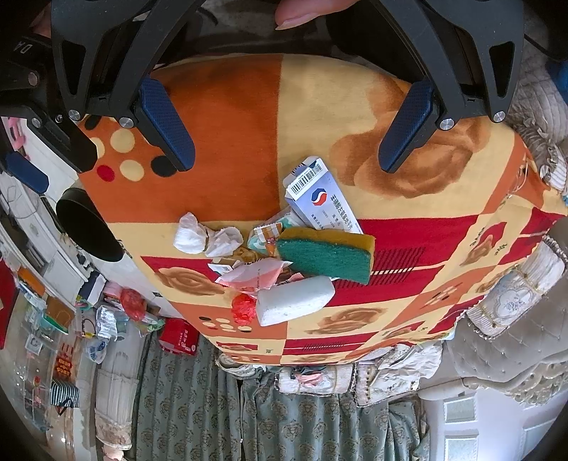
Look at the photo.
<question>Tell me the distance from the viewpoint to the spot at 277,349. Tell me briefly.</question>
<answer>Its depth is about 75.9 centimetres.</answer>
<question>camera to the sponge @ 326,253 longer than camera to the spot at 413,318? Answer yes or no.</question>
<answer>no</answer>
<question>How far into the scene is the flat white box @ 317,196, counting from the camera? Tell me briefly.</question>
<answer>Approximately 21.1 centimetres.</answer>
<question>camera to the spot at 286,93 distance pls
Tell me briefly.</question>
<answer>Around 16.4 centimetres.</answer>
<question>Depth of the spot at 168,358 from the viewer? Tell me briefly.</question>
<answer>It's 189.1 centimetres away.</answer>
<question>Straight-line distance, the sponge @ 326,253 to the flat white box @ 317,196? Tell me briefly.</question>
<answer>Roughly 5.6 centimetres.</answer>
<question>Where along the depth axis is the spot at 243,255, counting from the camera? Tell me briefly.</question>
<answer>Roughly 28.7 centimetres from the viewpoint.</answer>
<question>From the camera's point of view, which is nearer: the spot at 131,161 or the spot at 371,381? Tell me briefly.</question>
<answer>The spot at 131,161 sits closer.</answer>
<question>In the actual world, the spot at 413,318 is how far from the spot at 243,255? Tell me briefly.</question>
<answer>65.9 centimetres</answer>
